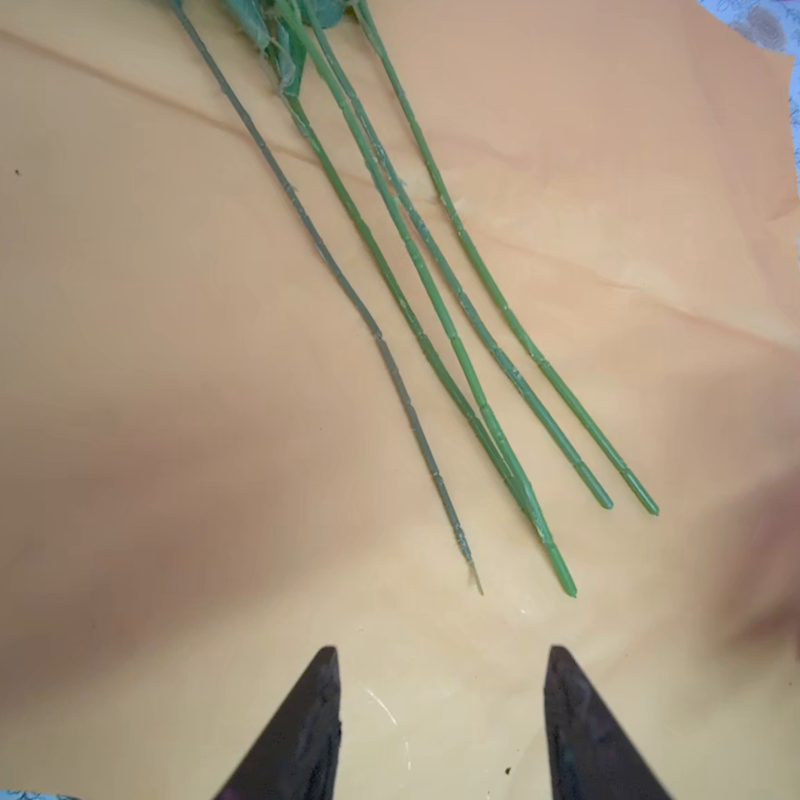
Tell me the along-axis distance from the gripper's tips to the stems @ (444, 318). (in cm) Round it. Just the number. 16
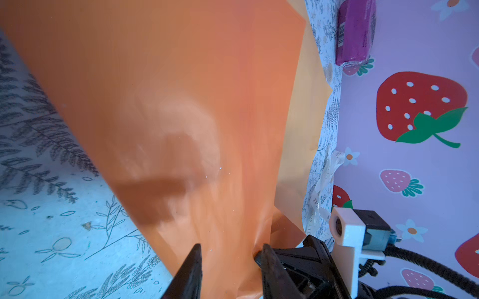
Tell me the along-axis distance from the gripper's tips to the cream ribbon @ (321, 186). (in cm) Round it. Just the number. 31
